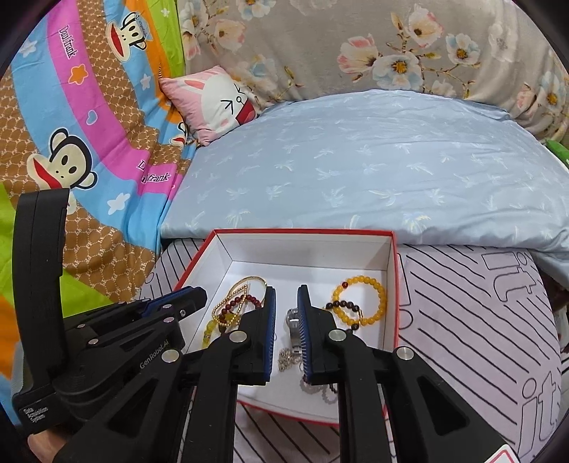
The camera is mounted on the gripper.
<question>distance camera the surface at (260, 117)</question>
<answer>0.846 m</answer>
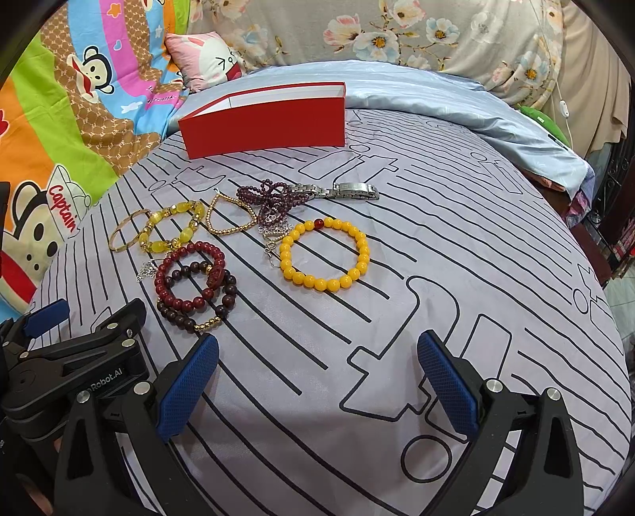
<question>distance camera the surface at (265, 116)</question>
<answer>0.253 m</answer>
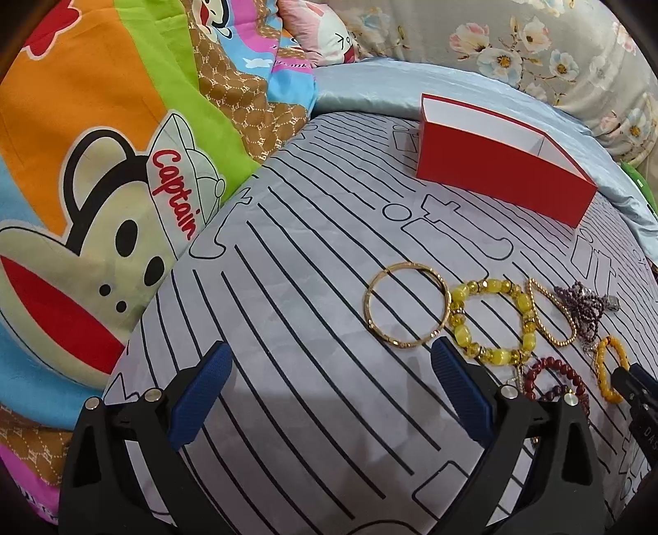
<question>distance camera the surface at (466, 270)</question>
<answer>0.167 m</answer>
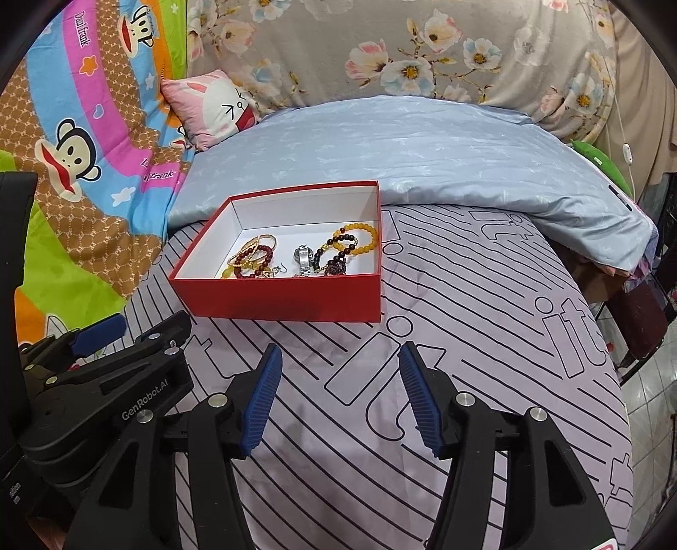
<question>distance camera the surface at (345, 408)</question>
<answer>0.201 m</answer>
